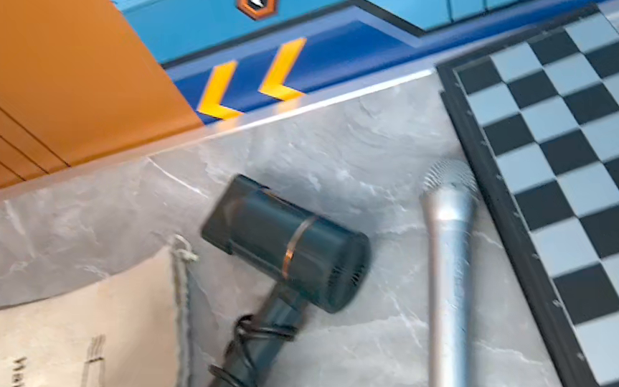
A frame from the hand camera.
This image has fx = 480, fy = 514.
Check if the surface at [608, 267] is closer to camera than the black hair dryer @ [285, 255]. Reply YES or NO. YES
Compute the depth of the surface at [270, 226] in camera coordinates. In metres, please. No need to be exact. 0.41 metres
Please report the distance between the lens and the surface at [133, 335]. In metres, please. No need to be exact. 0.47 metres
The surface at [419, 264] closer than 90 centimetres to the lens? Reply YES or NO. YES
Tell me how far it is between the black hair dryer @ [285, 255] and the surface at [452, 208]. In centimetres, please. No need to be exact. 14 centimetres
